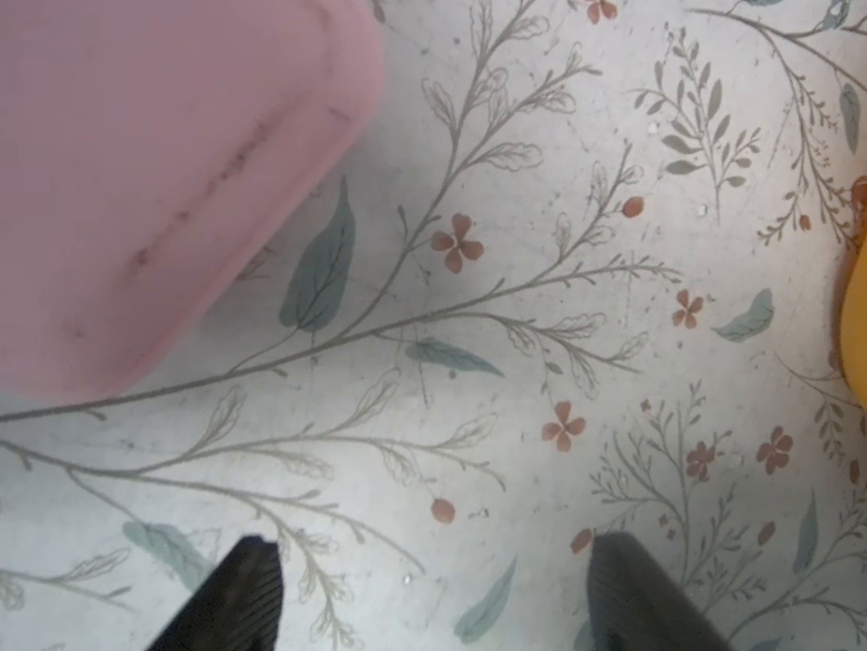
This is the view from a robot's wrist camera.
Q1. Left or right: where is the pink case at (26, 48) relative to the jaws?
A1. Confirmed: left.

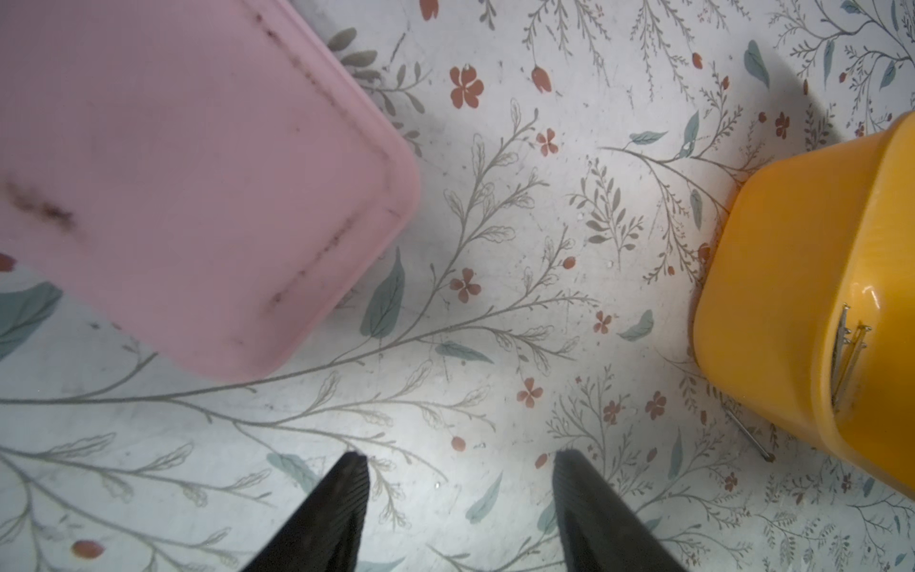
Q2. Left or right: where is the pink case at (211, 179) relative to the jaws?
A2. Confirmed: left.

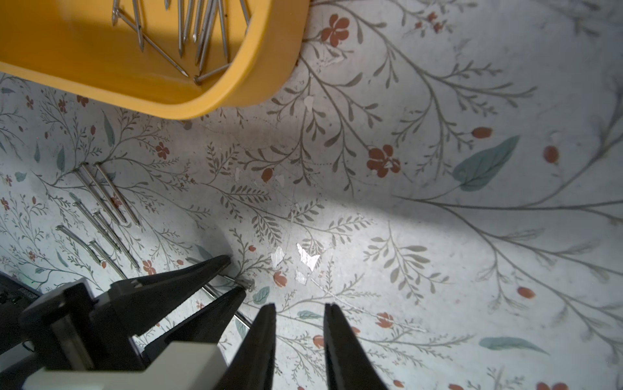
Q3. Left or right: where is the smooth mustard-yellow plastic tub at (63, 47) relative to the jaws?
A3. Confirmed: left.

